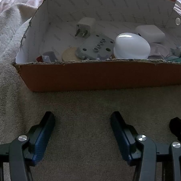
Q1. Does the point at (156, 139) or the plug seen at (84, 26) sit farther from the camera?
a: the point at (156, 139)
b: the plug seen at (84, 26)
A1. b

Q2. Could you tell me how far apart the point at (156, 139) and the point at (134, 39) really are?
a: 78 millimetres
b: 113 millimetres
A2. b

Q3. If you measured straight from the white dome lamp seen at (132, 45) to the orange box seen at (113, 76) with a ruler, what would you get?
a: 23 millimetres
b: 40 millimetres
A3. b

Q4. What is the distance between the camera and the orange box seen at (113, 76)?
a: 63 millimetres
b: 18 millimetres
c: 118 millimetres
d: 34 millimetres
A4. c

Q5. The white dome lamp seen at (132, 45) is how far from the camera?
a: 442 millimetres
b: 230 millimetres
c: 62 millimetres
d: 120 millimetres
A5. d

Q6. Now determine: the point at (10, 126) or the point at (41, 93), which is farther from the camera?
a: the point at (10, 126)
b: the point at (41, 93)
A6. b

